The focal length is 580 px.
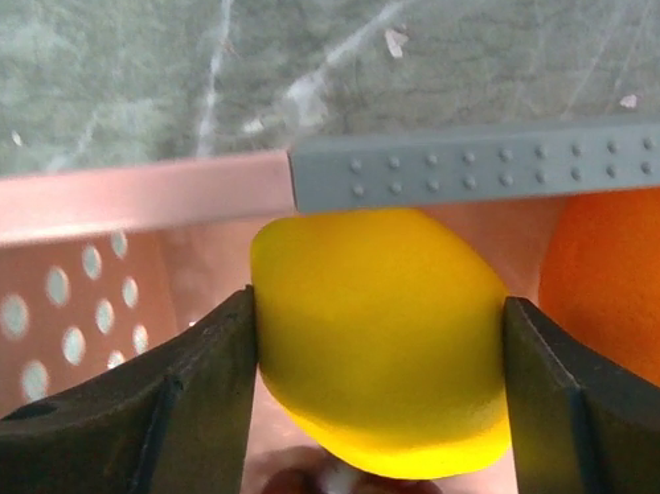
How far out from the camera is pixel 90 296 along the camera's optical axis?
0.483ft

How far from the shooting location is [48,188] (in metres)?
0.099

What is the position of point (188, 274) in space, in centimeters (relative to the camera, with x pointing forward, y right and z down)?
(19.0, -4.4, 0.9)

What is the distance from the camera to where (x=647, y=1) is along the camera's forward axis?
16.1 cm

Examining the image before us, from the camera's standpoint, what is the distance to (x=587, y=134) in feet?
0.304

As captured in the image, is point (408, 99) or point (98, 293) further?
point (408, 99)

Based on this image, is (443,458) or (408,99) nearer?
(443,458)

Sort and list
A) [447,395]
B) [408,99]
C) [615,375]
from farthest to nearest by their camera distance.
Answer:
[408,99]
[447,395]
[615,375]

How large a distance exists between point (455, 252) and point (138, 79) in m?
0.106

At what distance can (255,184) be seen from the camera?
9.7 centimetres

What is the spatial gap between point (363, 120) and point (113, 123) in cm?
7.4

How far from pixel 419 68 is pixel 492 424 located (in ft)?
0.340

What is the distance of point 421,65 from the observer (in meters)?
0.169

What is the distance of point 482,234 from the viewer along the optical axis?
0.605 ft

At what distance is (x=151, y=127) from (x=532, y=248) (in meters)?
0.125

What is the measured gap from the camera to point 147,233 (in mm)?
179

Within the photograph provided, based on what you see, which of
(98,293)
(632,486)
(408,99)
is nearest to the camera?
(632,486)

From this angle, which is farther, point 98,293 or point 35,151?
point 35,151

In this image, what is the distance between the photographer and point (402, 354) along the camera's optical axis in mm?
127

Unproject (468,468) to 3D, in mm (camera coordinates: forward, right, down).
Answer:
(144, 36, 57)

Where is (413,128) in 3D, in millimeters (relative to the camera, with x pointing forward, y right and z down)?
(175, 26, -37)

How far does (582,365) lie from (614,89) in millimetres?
115

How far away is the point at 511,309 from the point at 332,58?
0.299 feet
